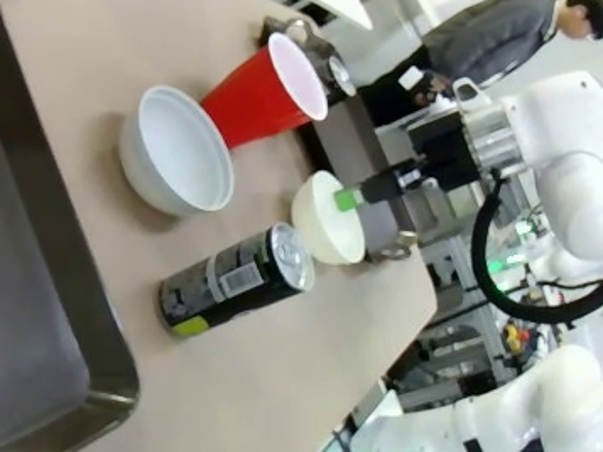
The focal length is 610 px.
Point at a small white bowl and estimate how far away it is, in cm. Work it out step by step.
Position in the image: (174, 154)
Edges: (138, 108), (214, 209)
Size in the image = sqrt((214 - 138)^2 + (209 - 108)^2) = 126 px
Physical size: about 10.8 cm
Distance from the camera = focal length * physical size / size in the image = 610 * 10.8 / 126 = 52.3 cm
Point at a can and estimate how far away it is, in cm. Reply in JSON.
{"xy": [264, 269], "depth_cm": 41.1}
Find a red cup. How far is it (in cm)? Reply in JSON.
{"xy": [272, 95], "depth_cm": 54.8}
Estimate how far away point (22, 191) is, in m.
0.407
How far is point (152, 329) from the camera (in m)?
0.475
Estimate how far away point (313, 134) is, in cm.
84.7
